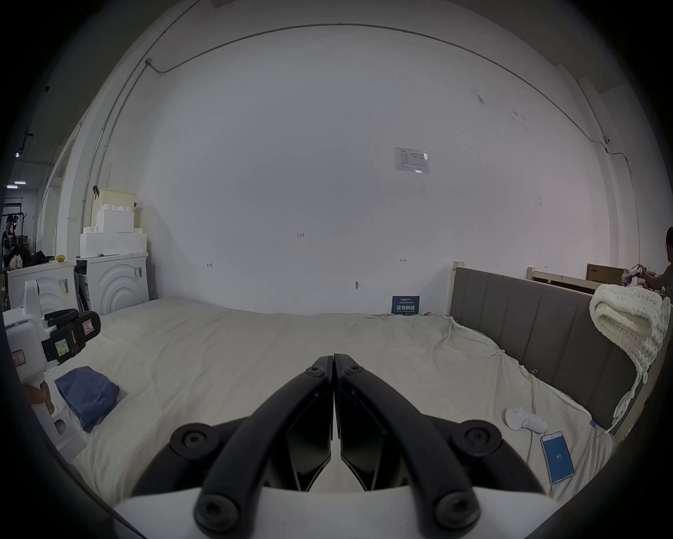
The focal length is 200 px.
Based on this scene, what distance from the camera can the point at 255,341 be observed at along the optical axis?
28.90 inches

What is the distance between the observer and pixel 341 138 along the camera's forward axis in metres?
1.07

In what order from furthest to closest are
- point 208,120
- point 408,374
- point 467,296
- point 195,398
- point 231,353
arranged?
point 208,120 → point 467,296 → point 231,353 → point 408,374 → point 195,398

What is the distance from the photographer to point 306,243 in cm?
114.9

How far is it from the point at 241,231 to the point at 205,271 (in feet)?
1.31

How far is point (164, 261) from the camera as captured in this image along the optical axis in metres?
1.19

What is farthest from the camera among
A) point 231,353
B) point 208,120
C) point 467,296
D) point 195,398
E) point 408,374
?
point 208,120

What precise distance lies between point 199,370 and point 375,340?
673mm

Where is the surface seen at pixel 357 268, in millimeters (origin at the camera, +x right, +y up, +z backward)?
(121, 10, -1159)

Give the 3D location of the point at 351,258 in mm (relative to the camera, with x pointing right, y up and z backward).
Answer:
(84, 65, -1154)

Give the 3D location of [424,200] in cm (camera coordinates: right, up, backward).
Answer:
(54.0, 43.0, -110.5)

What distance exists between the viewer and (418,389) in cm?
46.7

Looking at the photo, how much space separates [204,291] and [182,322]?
0.45 meters

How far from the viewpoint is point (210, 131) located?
1069mm

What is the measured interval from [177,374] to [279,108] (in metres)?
1.56

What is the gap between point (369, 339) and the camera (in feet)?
2.62

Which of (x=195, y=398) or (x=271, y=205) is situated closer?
(x=195, y=398)

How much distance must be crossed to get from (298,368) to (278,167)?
43.64 inches

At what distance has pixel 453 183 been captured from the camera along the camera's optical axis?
108.5 cm

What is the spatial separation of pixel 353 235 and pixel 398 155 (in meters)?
0.59

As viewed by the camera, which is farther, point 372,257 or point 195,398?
point 372,257

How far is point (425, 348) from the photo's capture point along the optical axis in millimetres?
688

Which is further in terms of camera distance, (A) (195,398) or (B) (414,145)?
(B) (414,145)
